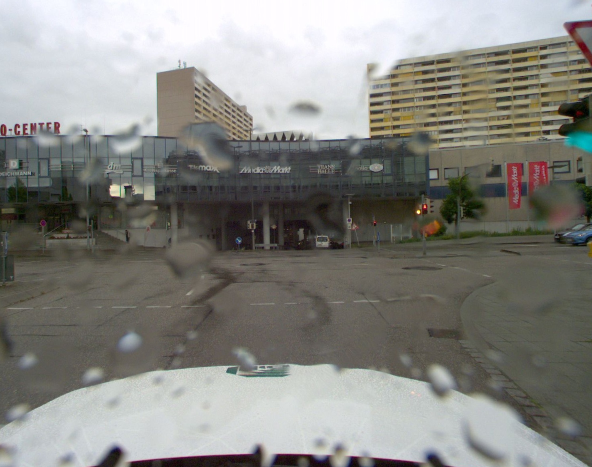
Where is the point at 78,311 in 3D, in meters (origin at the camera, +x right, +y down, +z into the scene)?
(-4.15, 1.46, 7.02)

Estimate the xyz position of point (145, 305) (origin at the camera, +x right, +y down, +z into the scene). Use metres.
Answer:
(-3.14, 1.47, 7.80)

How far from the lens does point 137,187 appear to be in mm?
39845

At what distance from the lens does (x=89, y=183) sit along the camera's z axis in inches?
1512

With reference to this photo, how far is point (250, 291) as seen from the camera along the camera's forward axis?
9.63 m

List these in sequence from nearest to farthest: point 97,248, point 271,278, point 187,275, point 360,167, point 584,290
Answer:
point 584,290
point 271,278
point 187,275
point 97,248
point 360,167

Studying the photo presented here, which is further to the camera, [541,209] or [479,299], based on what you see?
[541,209]

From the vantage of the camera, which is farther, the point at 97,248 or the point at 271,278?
the point at 97,248

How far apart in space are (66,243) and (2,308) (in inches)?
1410

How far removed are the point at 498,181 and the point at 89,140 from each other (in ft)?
160

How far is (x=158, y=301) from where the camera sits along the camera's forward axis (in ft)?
26.8

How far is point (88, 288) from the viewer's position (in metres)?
10.2

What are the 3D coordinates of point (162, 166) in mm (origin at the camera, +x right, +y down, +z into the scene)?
(-14629, -7188, 40451)

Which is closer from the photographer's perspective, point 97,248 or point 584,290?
point 584,290

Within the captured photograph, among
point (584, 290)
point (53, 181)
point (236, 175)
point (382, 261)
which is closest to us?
point (584, 290)

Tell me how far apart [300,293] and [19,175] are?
41868mm

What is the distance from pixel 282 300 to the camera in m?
8.19

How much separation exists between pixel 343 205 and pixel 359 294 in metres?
41.5

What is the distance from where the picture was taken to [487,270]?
43.4ft

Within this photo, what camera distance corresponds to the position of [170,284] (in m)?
11.0

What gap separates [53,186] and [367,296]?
3664cm

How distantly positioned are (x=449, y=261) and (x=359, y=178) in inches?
1211

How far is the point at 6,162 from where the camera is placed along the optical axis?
37.0 m
